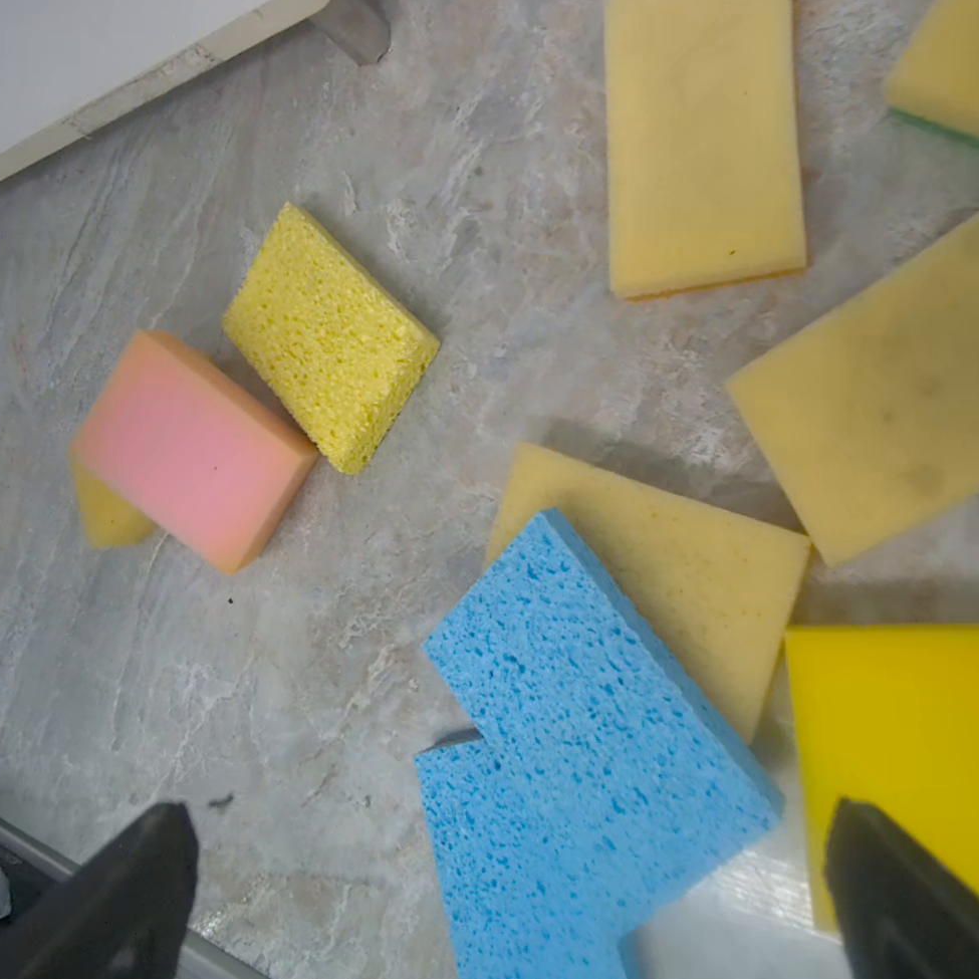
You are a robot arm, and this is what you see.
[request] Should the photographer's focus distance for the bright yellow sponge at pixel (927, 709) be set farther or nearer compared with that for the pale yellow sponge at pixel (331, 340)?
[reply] nearer
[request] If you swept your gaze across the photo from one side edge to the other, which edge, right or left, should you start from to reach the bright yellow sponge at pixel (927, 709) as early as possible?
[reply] right
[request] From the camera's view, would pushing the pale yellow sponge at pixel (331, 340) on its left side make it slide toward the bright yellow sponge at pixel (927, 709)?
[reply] yes
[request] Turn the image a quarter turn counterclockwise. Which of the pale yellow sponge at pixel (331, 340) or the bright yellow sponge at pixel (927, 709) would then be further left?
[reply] the pale yellow sponge
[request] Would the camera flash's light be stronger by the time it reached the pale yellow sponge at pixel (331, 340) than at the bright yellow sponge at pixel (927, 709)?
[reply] no
